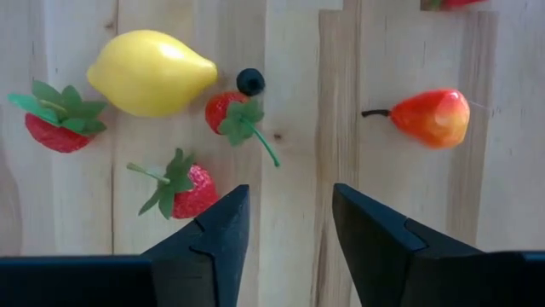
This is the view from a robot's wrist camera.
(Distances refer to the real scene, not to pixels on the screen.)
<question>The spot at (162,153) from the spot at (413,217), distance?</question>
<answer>Close to 158 millimetres.</answer>
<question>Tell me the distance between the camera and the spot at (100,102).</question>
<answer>Its depth is about 151 millimetres.</answer>
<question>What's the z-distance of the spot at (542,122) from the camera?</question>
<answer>The spot at (542,122) sits about 159 millimetres away.</answer>
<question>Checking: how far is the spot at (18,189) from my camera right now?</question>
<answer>Estimated at 177 millimetres.</answer>
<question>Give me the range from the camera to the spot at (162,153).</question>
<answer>That's 170 millimetres.</answer>
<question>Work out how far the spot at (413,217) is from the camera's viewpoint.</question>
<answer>Approximately 167 millimetres.</answer>
